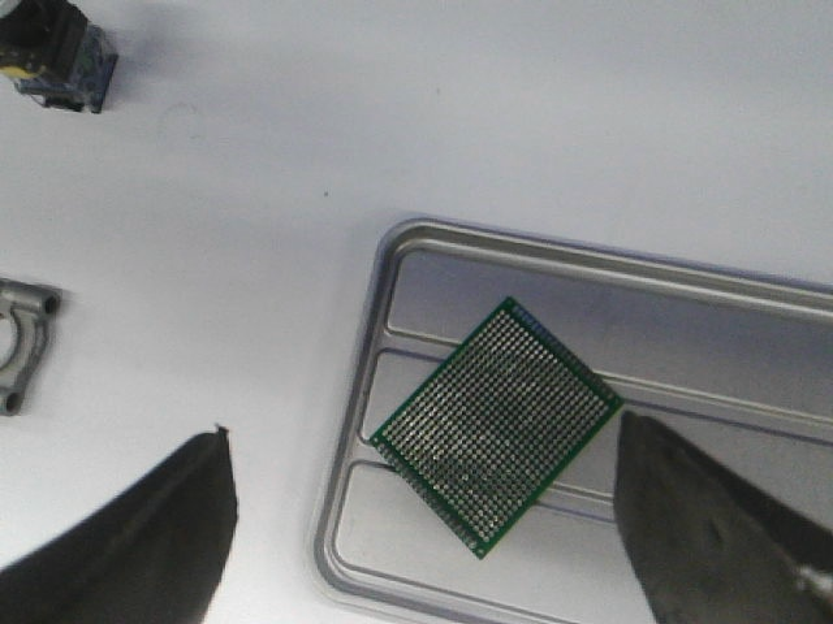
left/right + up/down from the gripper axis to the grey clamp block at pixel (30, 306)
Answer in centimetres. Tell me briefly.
Go 15.6 centimetres to the left and 2.3 centimetres down.
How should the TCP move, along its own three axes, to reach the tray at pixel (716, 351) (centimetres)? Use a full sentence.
Shift 11.2 centimetres to the right, 3.3 centimetres down and 11.9 centimetres forward.
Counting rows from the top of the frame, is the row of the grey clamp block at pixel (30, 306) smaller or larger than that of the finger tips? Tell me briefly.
The row number is smaller for the grey clamp block at pixel (30, 306).
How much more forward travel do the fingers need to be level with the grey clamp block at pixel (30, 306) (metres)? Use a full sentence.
Projected onto the approach axis, the distance from the fingertips to the grey clamp block at pixel (30, 306) comes to 0.144 metres.
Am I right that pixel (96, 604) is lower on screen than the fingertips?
Yes.
